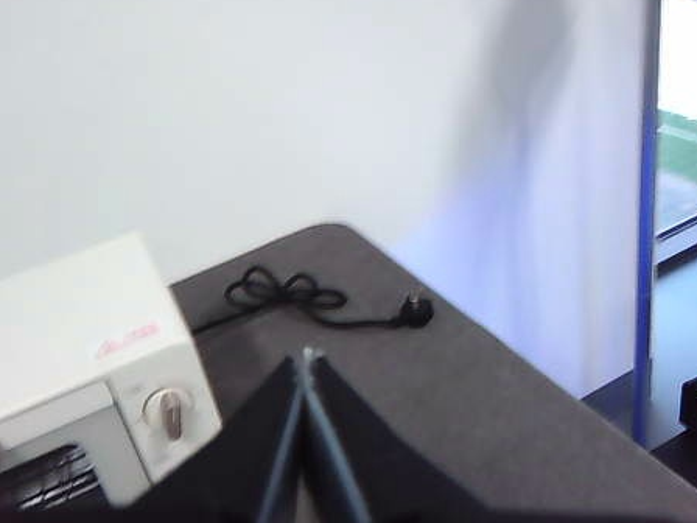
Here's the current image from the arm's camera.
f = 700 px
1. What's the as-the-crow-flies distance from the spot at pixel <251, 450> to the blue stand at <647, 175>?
Roughly 958mm.
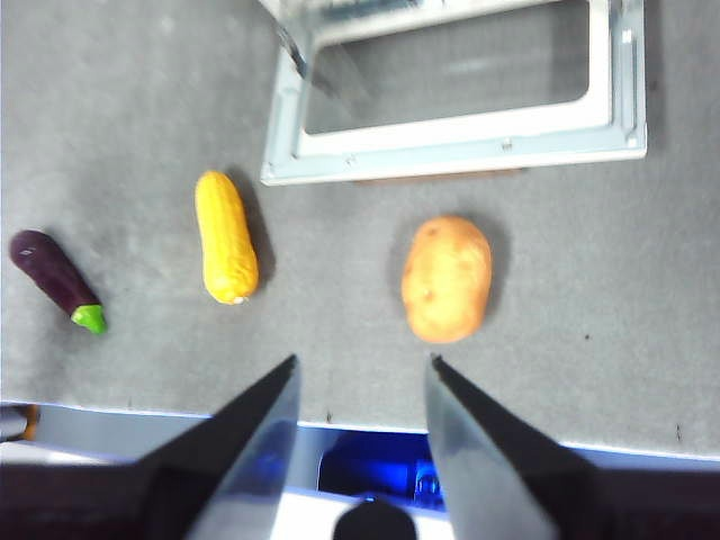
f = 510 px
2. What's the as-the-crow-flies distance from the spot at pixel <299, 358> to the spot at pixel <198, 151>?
Roughly 245mm.
